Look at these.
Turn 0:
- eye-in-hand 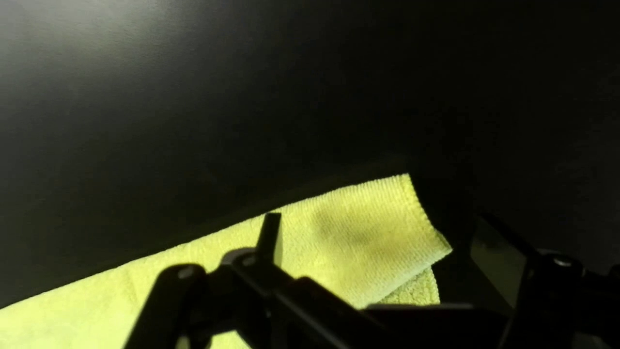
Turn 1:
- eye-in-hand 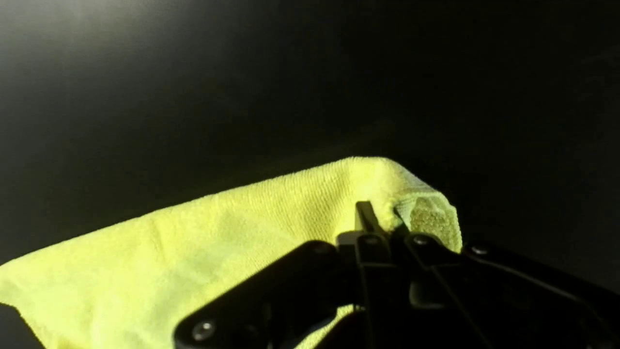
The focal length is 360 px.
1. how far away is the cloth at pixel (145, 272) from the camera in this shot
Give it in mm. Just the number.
240
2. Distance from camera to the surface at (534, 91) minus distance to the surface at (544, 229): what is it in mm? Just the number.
-30
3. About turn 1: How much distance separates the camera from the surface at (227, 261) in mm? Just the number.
222
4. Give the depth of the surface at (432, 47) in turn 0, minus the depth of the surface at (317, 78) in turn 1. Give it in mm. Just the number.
-25
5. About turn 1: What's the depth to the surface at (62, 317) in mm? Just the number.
274
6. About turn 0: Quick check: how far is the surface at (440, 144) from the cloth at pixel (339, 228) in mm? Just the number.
67
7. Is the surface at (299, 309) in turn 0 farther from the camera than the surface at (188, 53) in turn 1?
Nope.
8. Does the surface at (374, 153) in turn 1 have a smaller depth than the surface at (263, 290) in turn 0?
Nope.
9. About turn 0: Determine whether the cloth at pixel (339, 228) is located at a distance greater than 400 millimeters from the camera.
Nope.
